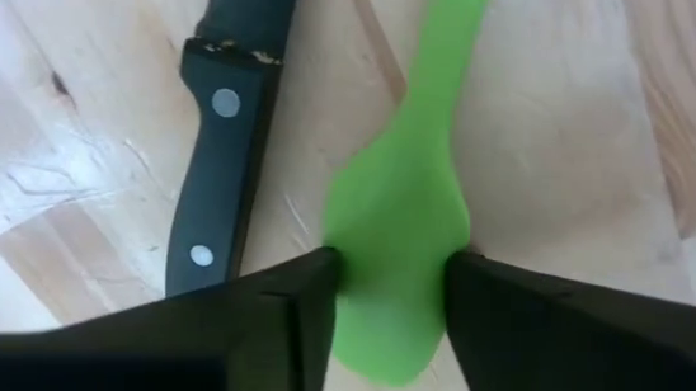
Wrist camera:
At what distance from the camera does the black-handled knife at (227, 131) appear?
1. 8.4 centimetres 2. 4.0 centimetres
1
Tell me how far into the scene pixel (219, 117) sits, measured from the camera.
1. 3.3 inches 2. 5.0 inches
1
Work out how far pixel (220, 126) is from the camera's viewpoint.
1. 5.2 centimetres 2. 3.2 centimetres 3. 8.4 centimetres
3
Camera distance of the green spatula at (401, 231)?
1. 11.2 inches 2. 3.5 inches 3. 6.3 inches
2
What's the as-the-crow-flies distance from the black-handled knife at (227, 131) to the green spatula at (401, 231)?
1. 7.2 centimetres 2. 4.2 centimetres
2
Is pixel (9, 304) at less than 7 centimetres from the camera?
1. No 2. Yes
1
